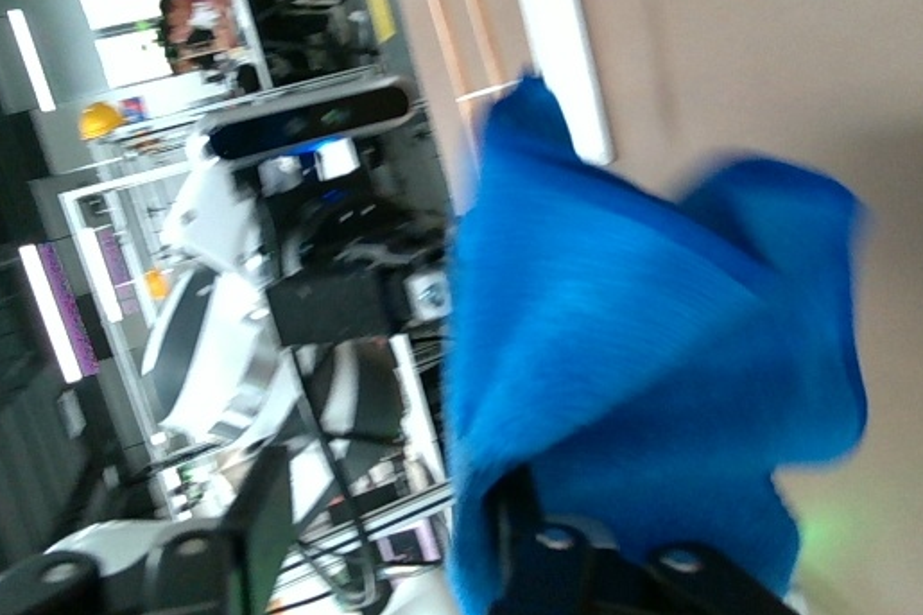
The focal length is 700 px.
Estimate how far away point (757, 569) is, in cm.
14.3
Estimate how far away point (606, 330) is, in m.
0.141
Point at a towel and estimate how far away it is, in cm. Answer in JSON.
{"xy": [647, 334], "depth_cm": 13.9}
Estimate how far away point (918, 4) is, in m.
0.430
